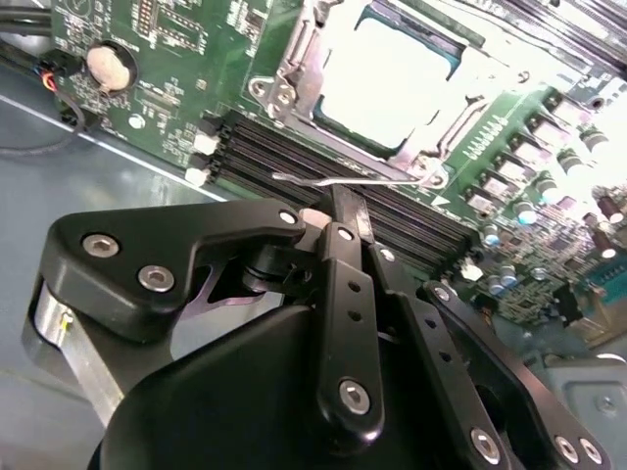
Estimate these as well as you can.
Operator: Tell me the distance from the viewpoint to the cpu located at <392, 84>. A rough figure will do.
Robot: 16 cm, roughly.
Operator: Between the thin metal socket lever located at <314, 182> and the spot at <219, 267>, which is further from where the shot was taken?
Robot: I'd go with the thin metal socket lever located at <314, 182>.
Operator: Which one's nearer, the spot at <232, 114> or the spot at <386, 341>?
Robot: I'd say the spot at <386, 341>.
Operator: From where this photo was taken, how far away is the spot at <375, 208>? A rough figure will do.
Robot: Close to 21 cm.
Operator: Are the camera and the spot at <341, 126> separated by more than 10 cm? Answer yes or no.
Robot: Yes
